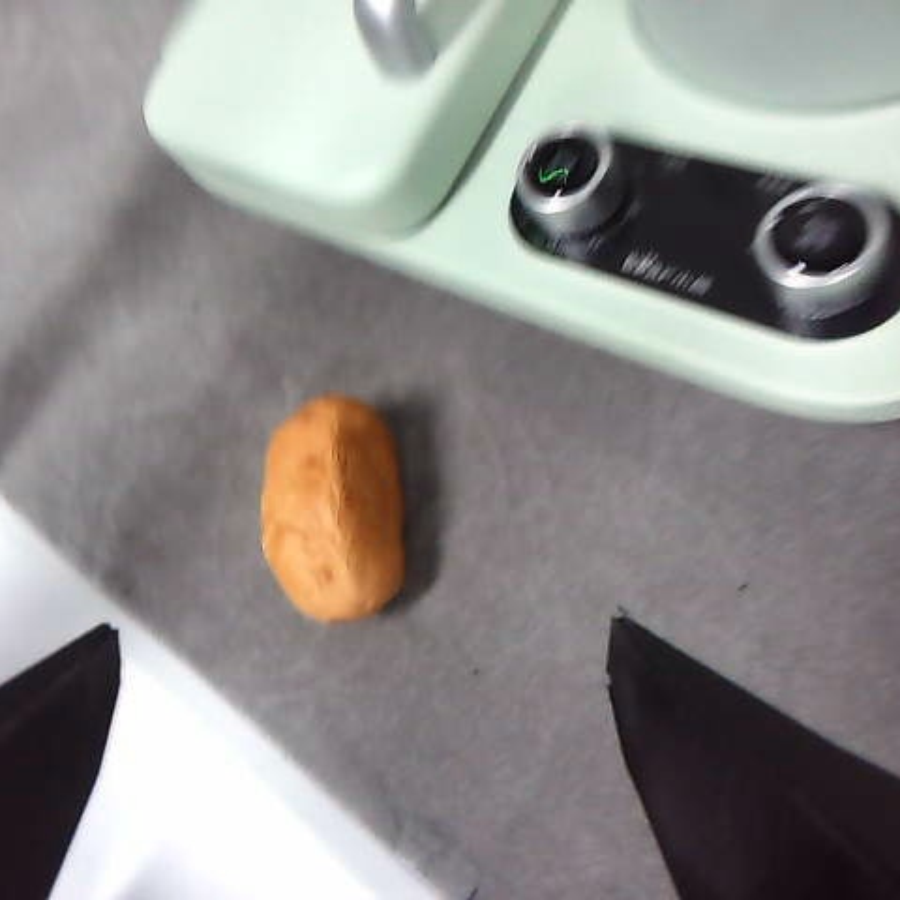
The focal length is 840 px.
0.03 m: is the potato wider than that?
Yes.
How long is the potato in actual size? Use meters. No need to be exact. Just the number.
0.09
